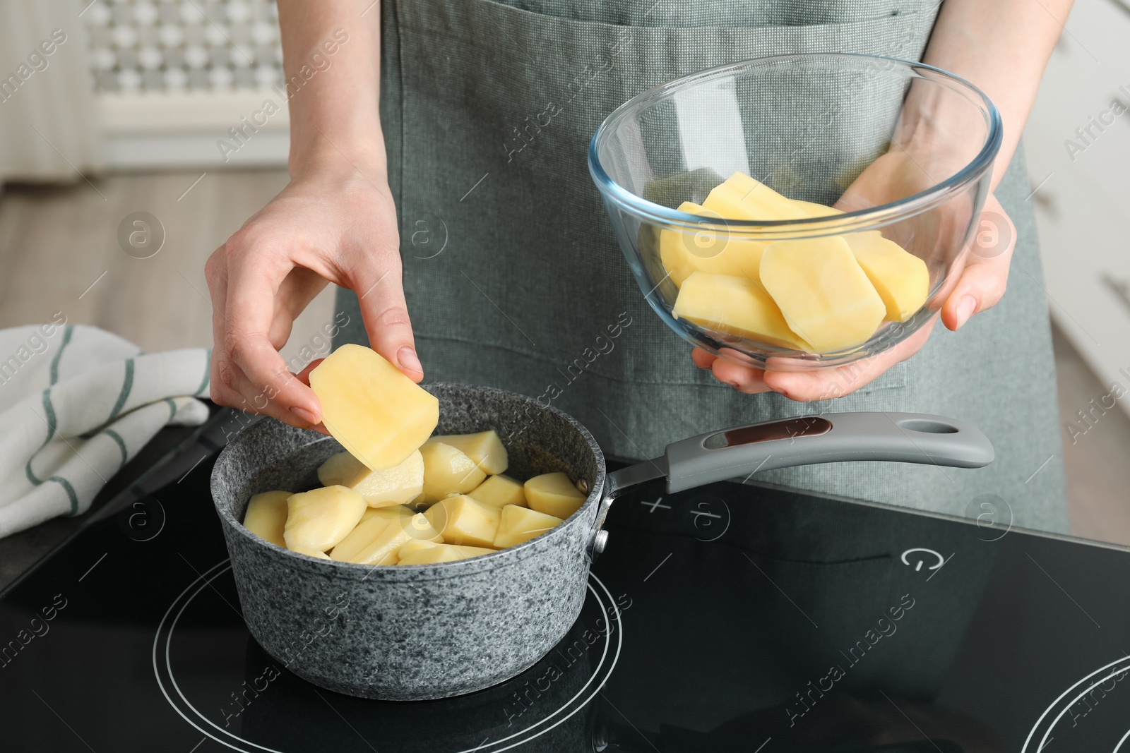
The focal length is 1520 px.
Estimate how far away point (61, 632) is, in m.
0.67
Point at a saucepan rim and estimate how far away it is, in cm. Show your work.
Location: (417, 571)
Edges: (214, 504), (600, 507)
Size in pixels = sqrt((600 - 214)^2 + (507 - 504)^2) = 386 px
Real size: about 15.2 cm
Depth = focal length * real size / size in pixels = 1520 * 15.2 / 386 = 59.9 cm
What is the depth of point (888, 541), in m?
0.73
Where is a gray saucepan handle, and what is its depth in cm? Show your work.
Location: (801, 451)
Edges: (608, 478), (977, 430)
Size in pixels = sqrt((977 - 608)^2 + (478 - 430)^2) = 372 px
Real size: about 16.2 cm
Depth = focal length * real size / size in pixels = 1520 * 16.2 / 372 = 66.2 cm
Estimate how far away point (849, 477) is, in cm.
86.8
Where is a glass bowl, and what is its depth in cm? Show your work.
Location: (799, 154)
Edges: (606, 205), (992, 161)
Size in pixels = sqrt((992 - 606)^2 + (205 - 161)^2) = 388 px
Real size: about 18.3 cm
Depth = focal length * real size / size in pixels = 1520 * 18.3 / 388 = 71.7 cm
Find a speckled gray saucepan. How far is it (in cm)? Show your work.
Location: (511, 581)
Edges: (246, 610), (974, 429)
Size in pixels = sqrt((974 - 246)^2 + (610 - 429)^2) = 750 px
Real size: about 30.5 cm
Depth = focal length * real size / size in pixels = 1520 * 30.5 / 750 = 61.8 cm
